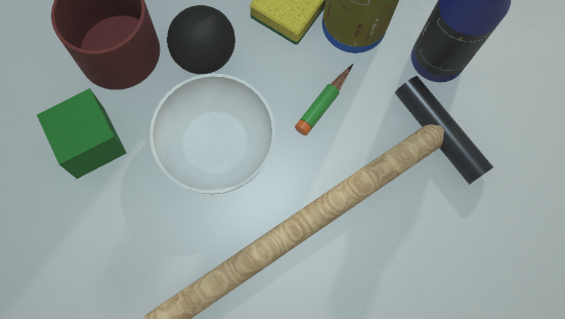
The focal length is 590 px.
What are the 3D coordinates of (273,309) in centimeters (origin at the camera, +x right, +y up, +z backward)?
(-0.9, -13.3, -54.0)

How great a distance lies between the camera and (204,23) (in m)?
0.541

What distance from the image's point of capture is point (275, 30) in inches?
23.93

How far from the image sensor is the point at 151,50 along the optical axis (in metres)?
0.571

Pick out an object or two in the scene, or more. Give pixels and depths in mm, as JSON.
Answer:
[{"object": "cube", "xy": [81, 133], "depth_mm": 522}, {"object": "marker", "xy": [321, 104], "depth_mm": 578}, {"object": "bowl", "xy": [212, 133], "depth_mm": 578}]

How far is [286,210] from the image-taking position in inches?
22.20

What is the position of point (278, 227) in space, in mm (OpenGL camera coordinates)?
(-4, -60, -539)

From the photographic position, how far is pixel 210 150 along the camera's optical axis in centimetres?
57.3

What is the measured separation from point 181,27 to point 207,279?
230 millimetres

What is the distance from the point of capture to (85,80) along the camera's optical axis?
592 mm

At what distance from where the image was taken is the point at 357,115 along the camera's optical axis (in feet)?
1.942

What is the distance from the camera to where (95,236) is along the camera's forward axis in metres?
0.551
